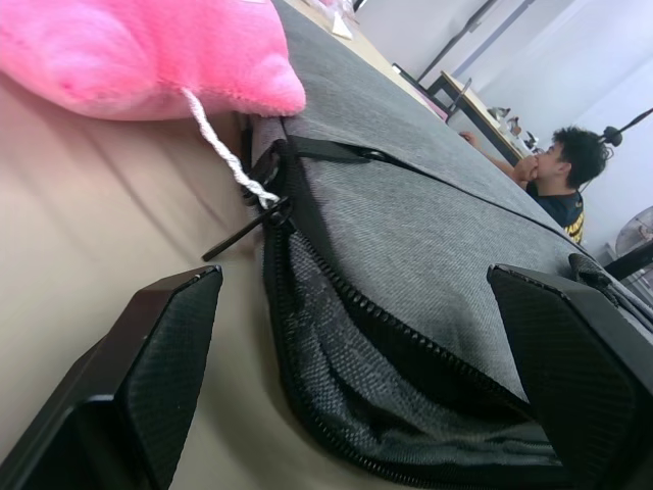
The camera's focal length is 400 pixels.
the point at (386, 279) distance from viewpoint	9.9 centimetres
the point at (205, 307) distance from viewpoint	9.6 centimetres
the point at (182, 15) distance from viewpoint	11.4 centimetres
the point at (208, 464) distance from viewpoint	8.3 centimetres
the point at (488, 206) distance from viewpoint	17.7 centimetres
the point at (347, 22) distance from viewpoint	65.8 centimetres
